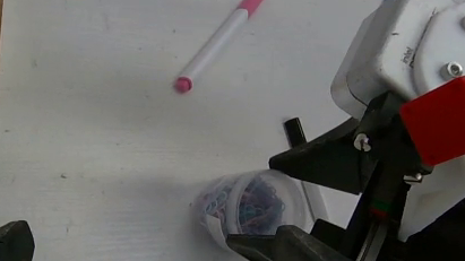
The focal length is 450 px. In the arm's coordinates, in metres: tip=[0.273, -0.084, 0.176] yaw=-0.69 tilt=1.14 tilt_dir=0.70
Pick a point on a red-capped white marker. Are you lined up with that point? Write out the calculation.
Red-capped white marker: at (249, 5)
Going straight down, the gripper lands at: (68, 258)
Error right in the picture: about 0.135 m
Error up in the picture: about 0.213 m
Picture right, in the arm's axes = (cos(yaw), sin(yaw)) = (cos(-0.69), sin(-0.69)) = (0.771, -0.637)
Picture up, in the arm's axes = (-sin(yaw), cos(yaw)) = (0.637, 0.771)
Move = error right * picture right + error up * picture up = 0.135 * (0.771, -0.637) + 0.213 * (0.637, 0.771) = (0.240, 0.078) m
New position = tip + move = (0.273, -0.084) + (0.240, 0.078) = (0.513, -0.006) m
Length of the move = sqrt(0.240^2 + 0.078^2) = 0.252 m
Lined up (within 0.02 m)? 0.252 >= 0.02, so no
